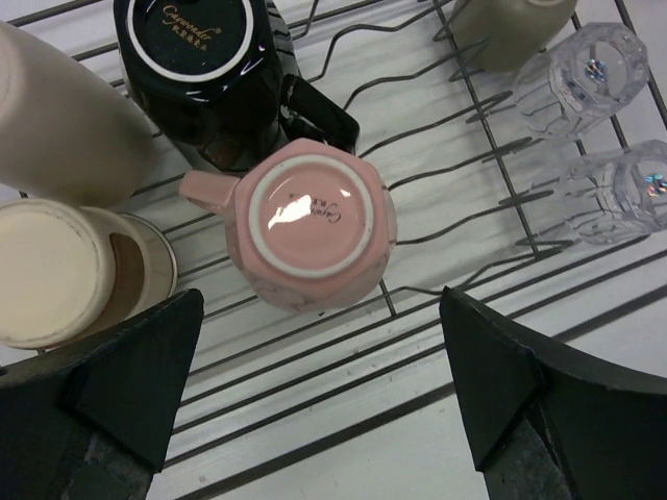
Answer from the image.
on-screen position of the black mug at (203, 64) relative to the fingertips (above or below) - above
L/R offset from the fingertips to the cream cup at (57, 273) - 111 mm left
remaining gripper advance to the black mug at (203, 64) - 75 mm
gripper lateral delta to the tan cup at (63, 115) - 109 mm left
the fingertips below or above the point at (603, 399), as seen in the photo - above
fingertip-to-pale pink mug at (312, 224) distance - 36 mm
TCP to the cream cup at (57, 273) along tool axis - 28 mm
